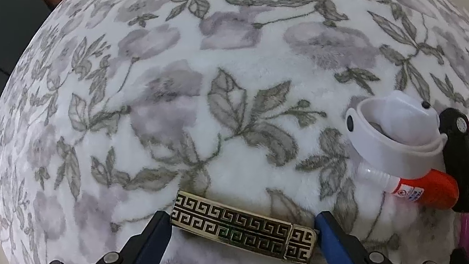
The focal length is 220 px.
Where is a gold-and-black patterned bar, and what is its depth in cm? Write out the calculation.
Position in the image: (280, 239)
Edges: (237, 247), (248, 211)
Size in the image = √((248 − 237)² + (247 − 211)²) = 38 px
Real size ≈ 1.9 cm
Distance from the camera = focal length × real size / size in the image = 220 × 1.9 / 38 = 11.0 cm
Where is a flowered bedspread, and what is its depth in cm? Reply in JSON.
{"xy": [206, 64], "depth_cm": 14.5}
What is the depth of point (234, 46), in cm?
14.7
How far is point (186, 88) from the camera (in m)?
0.142
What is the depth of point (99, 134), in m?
0.146
